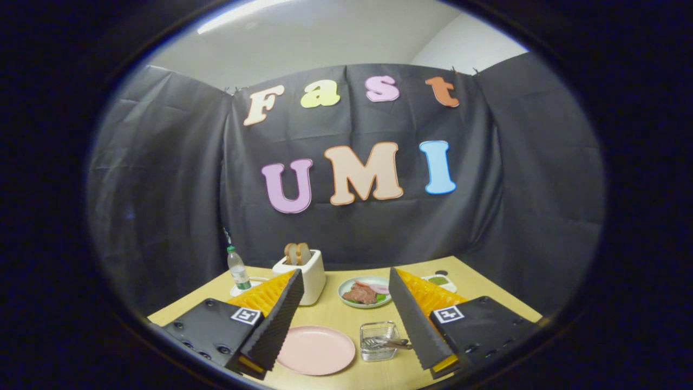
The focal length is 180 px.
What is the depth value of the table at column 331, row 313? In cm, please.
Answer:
About 44.5 cm.
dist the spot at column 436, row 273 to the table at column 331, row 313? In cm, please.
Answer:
About 44.6 cm.
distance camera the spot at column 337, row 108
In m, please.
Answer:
About 0.802 m.
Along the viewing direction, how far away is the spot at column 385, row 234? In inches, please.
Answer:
About 32.2 in.
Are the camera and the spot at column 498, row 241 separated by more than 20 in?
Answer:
Yes.
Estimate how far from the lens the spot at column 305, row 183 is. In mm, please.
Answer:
About 840 mm.
